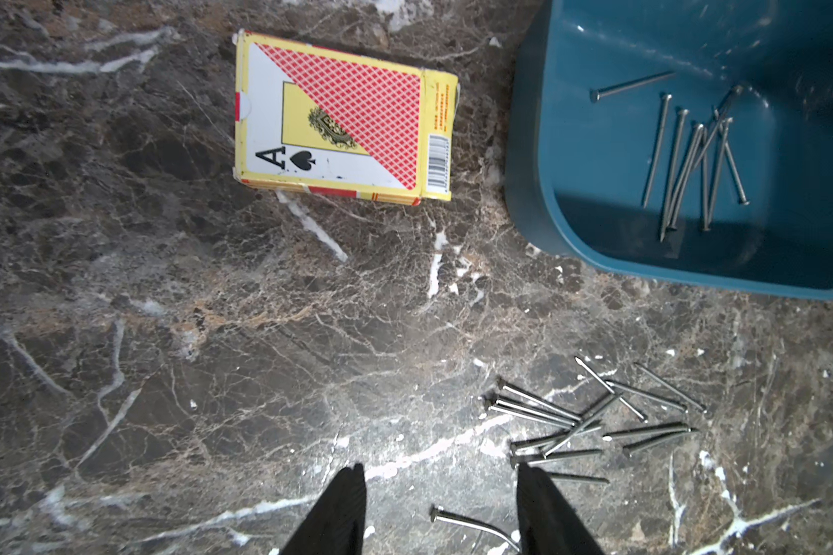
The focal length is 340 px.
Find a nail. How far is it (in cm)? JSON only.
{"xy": [667, 96], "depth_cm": 23.7}
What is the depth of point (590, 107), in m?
0.226
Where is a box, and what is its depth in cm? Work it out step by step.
Pixel: (343, 121)
Edges: (235, 107), (451, 131)
Size in pixels = sqrt((451 - 235)^2 + (131 - 107)^2) = 217 px
True size: about 10.6 cm
Depth = focal length * true size / size in pixels = 340 * 10.6 / 217 = 16.6 cm
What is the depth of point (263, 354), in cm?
18.7
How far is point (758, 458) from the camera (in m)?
0.286
